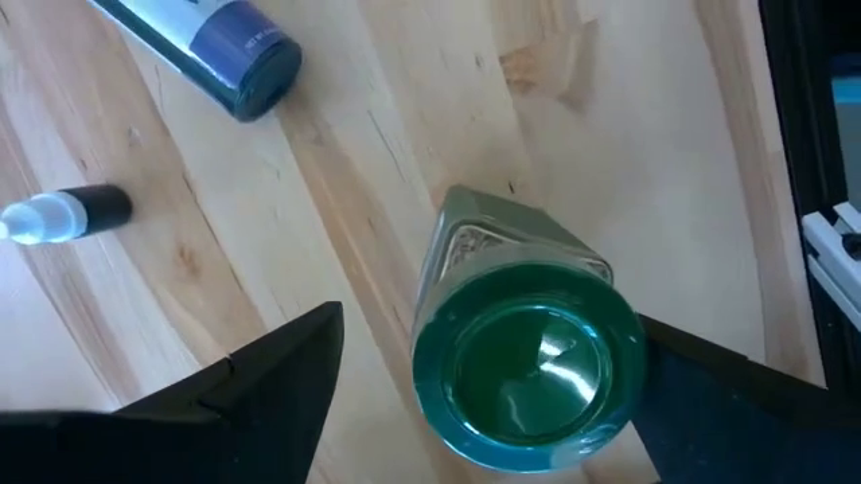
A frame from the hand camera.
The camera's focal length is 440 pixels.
side shift to align with the green-lidded jar seen at (529, 366): right by 7 millimetres
fingertip plane to the small dropper bottle seen at (61, 214): 52 millimetres
the small dropper bottle seen at (61, 214) offset from gripper (L/R): left by 144 millimetres
the small dropper bottle seen at (61, 214) vert. offset from the gripper axis, wrist cam: up by 14 millimetres
